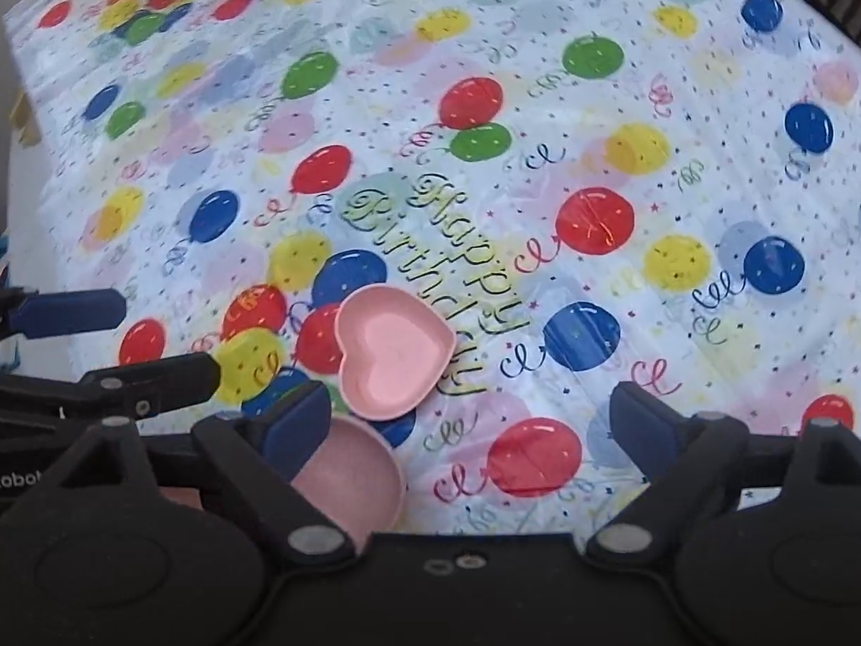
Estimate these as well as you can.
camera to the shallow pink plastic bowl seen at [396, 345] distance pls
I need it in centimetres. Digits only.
30.2
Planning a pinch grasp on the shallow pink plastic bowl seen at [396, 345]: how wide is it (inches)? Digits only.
2.8
